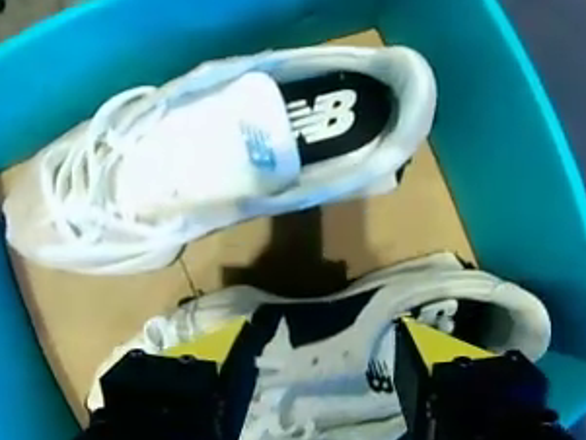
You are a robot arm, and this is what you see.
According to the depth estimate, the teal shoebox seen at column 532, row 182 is 20.3 centimetres from the camera.
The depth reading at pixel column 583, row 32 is 33.9 centimetres.
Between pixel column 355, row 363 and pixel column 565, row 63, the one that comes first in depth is pixel column 355, row 363.
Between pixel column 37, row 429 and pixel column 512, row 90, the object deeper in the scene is pixel column 37, row 429.
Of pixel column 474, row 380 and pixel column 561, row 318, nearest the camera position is pixel column 474, row 380.
